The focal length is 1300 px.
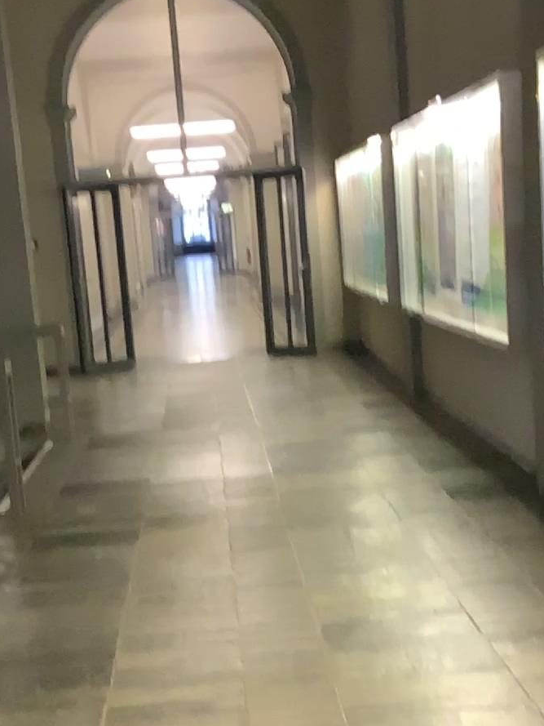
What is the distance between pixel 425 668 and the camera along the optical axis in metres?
4.22

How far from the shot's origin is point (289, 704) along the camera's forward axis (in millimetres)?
4009

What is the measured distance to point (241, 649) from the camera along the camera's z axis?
4467 mm

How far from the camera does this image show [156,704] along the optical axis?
161 inches
